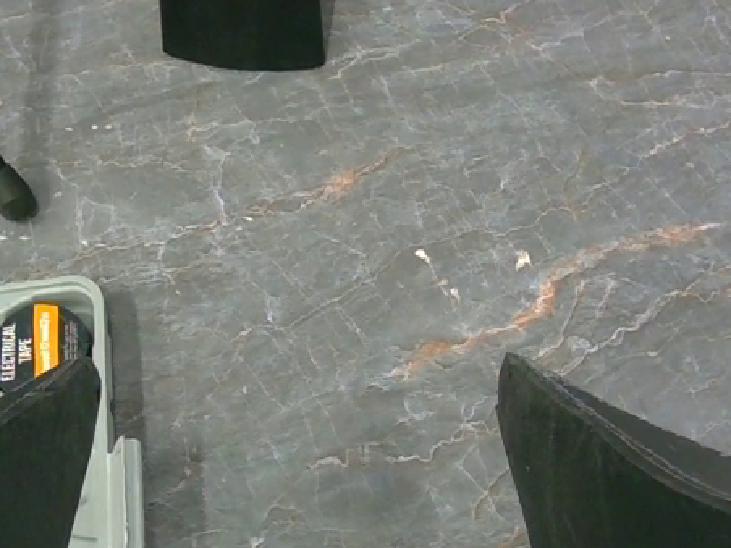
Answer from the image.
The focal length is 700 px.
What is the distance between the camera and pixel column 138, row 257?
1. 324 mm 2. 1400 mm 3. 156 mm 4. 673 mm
1
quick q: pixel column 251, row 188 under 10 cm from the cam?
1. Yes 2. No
2
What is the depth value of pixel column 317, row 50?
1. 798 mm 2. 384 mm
2
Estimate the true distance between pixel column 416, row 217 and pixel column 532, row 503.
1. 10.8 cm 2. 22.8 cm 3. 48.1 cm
2
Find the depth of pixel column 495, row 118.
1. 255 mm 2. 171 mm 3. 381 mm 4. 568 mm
3
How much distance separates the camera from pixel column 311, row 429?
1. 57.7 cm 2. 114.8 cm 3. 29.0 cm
3
